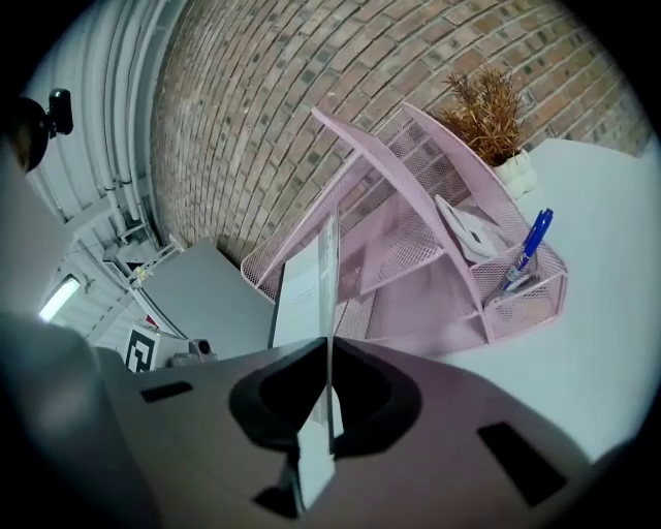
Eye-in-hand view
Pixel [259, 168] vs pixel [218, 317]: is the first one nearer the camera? yes
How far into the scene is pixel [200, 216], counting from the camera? Somewhere near 84.5 centimeters.
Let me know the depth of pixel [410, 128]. It's 31.0 centimeters away.
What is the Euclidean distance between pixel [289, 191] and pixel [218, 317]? 72.3 centimeters or so.
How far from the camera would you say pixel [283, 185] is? 54.2 centimeters or so.
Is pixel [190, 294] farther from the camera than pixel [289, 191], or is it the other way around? pixel [190, 294]
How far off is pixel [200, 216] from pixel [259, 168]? About 66.5 centimeters, straight-line.
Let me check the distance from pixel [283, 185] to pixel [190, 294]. About 72.9 centimeters apart.
